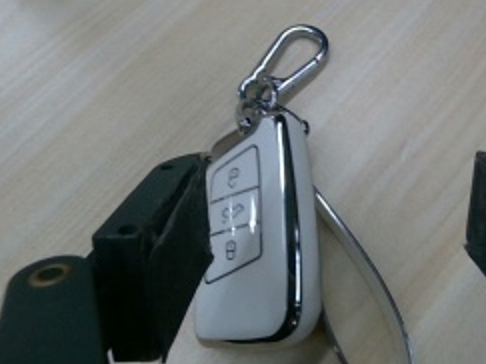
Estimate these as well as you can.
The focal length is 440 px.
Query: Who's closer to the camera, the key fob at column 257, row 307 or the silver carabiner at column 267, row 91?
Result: key fob
